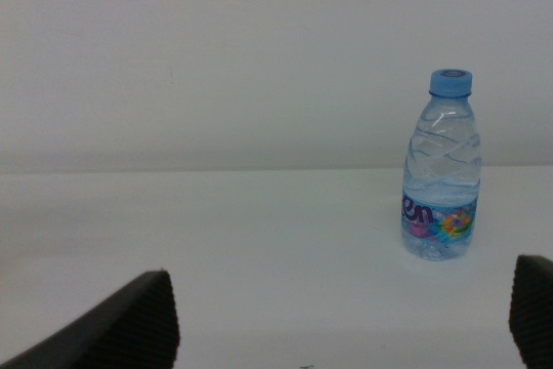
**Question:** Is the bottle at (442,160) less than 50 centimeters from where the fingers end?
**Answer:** Yes

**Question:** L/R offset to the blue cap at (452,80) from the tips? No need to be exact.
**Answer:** Right 9 centimeters

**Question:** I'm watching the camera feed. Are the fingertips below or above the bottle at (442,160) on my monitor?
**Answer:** Below

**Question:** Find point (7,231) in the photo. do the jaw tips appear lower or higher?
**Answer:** Lower

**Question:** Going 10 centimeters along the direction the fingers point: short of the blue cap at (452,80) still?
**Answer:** Yes

